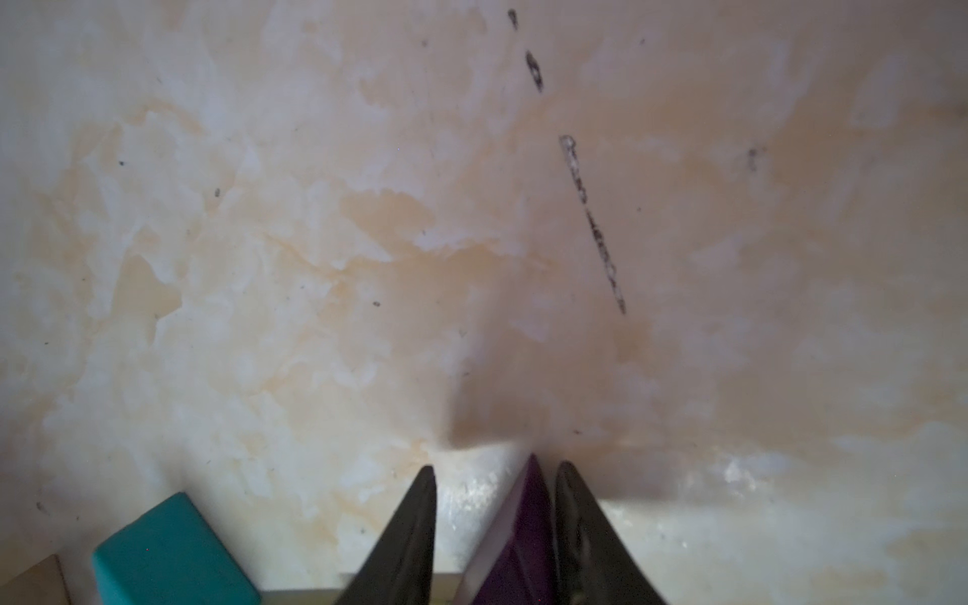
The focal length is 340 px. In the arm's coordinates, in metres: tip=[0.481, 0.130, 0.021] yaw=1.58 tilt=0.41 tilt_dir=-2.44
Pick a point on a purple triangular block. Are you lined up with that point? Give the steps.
Purple triangular block: pixel (524, 533)
Where the gripper would land: (495, 470)
Offset right in the image: about 0.012 m
Offset up in the image: about 0.002 m
Image right, in the arm's axes = (cos(yaw), sin(yaw)) = (cos(1.58), sin(1.58)) = (-0.009, 1.000)
Image up, in the arm's axes = (-sin(yaw), cos(yaw)) = (-1.000, -0.009)
Move = offset right * image right + offset up * image up = 0.012 * (-0.009, 1.000) + 0.002 * (-1.000, -0.009) = (-0.002, 0.012) m
Target = tip + move = (0.481, 0.130) + (-0.002, 0.012) = (0.479, 0.142) m
Distance to move = sqrt((-0.002)^2 + 0.012^2) = 0.012 m
Lined up (within 0.02 m)? 0.012 < 0.02, so yes
